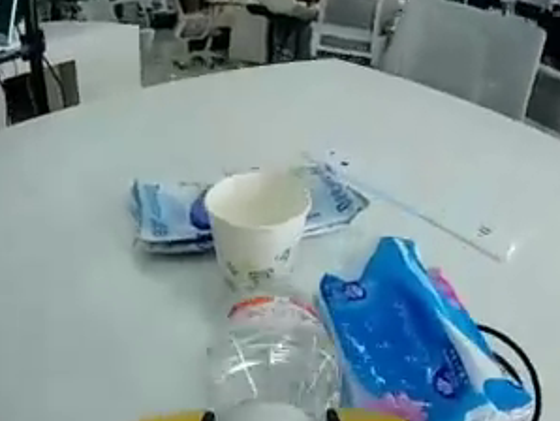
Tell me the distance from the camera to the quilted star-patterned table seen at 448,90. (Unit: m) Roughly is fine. not visible
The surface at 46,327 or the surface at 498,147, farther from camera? the surface at 498,147
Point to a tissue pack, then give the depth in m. 173,213, 0.38 m
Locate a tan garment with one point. not in view
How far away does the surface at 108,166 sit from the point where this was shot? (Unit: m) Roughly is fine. about 0.50 m
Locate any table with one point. 4,341
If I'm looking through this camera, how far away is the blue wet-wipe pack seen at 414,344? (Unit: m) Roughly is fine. about 0.21 m
